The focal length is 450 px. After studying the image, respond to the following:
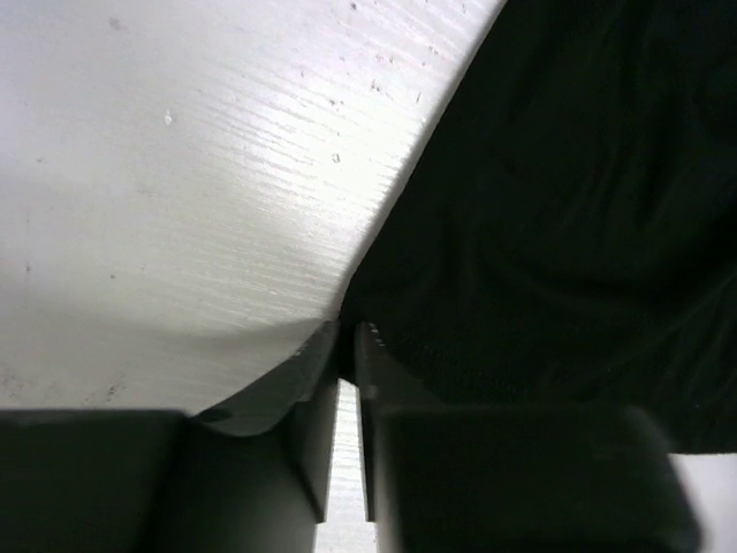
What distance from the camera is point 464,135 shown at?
15.6 cm

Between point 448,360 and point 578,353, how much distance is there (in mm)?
68

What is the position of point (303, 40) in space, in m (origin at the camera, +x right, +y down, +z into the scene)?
(-0.017, -0.071, 0.131)

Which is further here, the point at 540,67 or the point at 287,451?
the point at 540,67

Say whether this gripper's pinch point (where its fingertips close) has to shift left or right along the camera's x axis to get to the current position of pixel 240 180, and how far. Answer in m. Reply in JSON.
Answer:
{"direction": "left", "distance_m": 0.030}

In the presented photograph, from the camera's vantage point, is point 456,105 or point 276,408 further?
point 456,105

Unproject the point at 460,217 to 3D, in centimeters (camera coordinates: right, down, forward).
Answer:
(3.6, -2.3, 16.0)

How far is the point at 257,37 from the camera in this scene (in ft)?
0.41

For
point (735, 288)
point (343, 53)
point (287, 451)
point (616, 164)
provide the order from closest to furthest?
point (287, 451) < point (343, 53) < point (616, 164) < point (735, 288)

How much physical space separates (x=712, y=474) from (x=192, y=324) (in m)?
0.32

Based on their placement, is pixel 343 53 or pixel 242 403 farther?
pixel 343 53

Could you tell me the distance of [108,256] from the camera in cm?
12.0

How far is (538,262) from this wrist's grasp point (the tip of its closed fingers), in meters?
0.09

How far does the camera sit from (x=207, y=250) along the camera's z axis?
0.13 meters

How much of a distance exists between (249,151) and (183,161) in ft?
0.06

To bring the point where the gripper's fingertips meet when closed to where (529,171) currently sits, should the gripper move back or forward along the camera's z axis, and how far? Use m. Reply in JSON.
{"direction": "forward", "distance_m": 0.019}

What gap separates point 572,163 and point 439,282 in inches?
2.93

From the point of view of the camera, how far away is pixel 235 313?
137 mm

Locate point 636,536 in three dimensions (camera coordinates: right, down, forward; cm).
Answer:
(1.8, 1.6, 2.8)

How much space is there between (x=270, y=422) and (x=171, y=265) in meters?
0.07

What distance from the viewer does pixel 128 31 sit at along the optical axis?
113mm

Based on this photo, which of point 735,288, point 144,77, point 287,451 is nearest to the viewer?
point 287,451

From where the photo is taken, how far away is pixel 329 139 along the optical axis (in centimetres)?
13.9

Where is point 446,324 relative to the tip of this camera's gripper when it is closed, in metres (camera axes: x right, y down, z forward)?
(0.037, -0.001, 0.017)

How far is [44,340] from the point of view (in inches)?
4.62

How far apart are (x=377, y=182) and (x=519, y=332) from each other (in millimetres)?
86

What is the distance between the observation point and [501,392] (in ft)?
0.61
